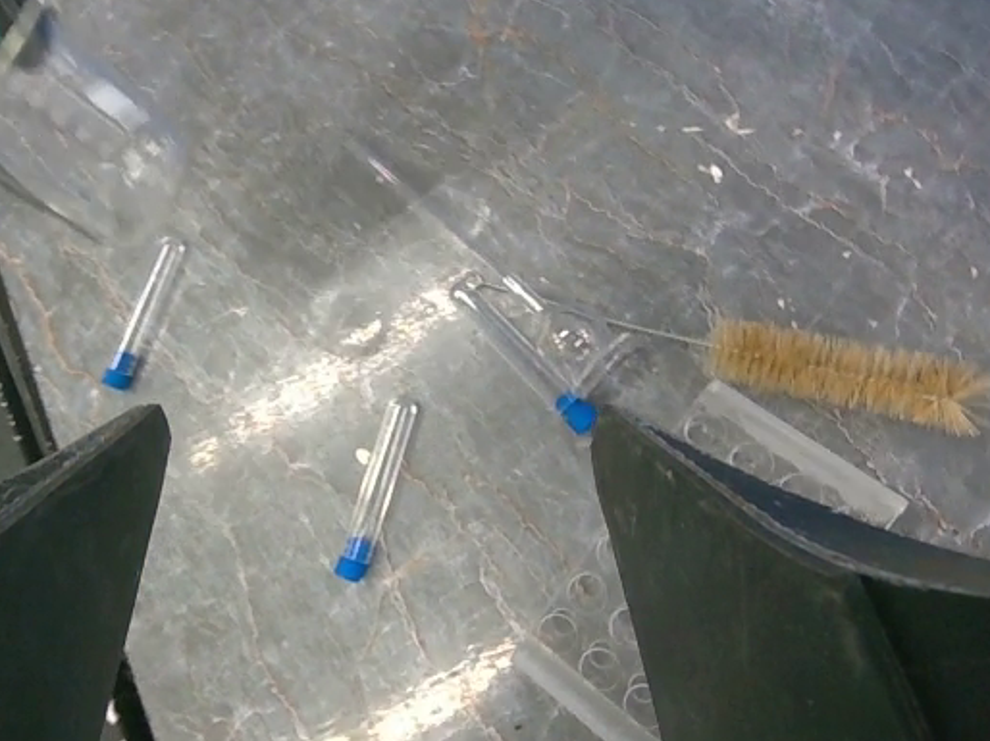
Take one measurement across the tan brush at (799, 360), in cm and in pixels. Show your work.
Actual span ≈ 2.6 cm
Edge pixels: (791, 395), (806, 331)
Span in the image = sqrt((806 - 791)^2 + (395 - 331)^2) = 66 px
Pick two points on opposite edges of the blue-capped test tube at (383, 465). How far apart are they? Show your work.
Actual span ≈ 8.4 cm
Edge pixels: (347, 580), (405, 398)
Span in the image = sqrt((405 - 347)^2 + (580 - 398)^2) = 191 px
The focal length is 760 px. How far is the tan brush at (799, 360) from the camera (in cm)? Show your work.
Distance from the camera = focal length * actual span / span in the image = 760 * 2.6 / 66 = 29.9 cm
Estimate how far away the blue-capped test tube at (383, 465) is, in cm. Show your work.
Distance from the camera = focal length * actual span / span in the image = 760 * 8.4 / 191 = 33.4 cm
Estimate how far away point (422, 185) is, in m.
0.37
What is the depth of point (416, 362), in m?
0.35
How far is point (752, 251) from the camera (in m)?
0.32
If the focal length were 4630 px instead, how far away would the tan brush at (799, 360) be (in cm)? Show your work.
Distance from the camera = focal length * actual span / span in the image = 4630 * 2.6 / 66 = 182.4 cm
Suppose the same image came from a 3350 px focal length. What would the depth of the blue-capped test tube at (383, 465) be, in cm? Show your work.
Distance from the camera = focal length * actual span / span in the image = 3350 * 8.4 / 191 = 147.3 cm
